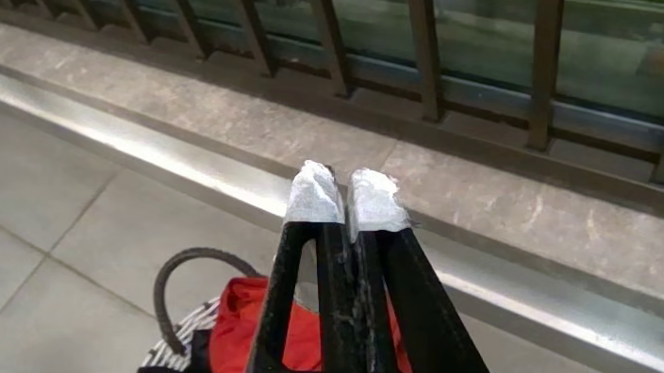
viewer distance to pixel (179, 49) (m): 0.96
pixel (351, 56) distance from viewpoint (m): 0.80
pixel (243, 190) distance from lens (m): 1.04
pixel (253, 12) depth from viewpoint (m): 0.81
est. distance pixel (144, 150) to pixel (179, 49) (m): 0.30
